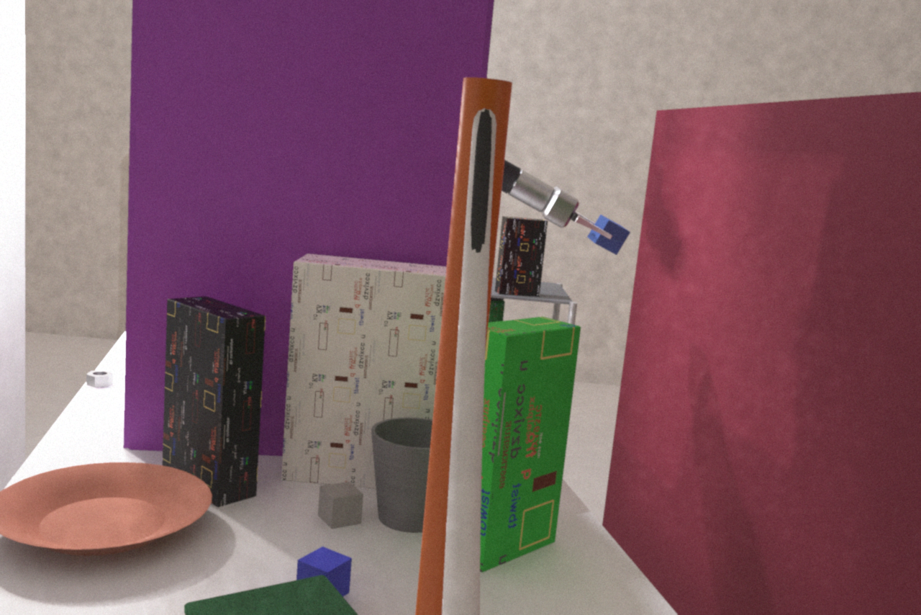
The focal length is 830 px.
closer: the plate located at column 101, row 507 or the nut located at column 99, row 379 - the plate
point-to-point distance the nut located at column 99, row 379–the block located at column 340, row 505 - 17.7 inches
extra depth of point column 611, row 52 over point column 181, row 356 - 130.8 inches
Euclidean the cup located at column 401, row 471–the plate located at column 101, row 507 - 9.5 inches
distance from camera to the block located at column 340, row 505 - 26.6 inches
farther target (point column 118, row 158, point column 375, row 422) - point column 118, row 158
